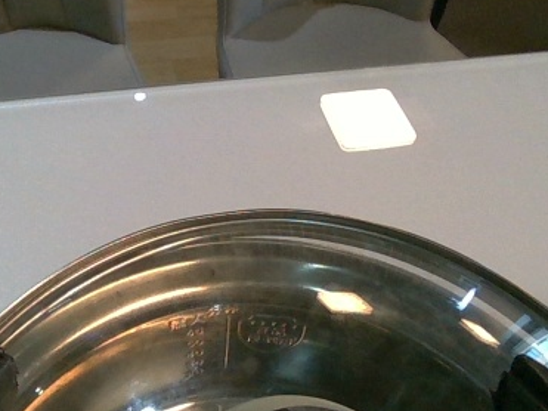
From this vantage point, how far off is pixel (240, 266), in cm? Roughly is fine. Around 23 cm
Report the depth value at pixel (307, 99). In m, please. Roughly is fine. Around 0.55 m
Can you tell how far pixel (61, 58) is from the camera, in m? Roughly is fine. Around 1.07 m
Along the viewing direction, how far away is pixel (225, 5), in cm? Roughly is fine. Around 111 cm
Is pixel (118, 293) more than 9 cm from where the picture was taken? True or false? True
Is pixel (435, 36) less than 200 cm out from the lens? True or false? True
